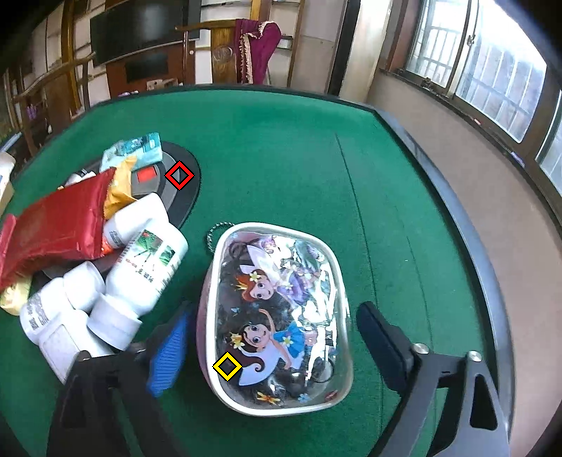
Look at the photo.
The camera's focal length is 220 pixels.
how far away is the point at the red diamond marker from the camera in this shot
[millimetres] 205
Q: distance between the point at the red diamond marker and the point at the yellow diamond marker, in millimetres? 193
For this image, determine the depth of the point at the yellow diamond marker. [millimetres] 83
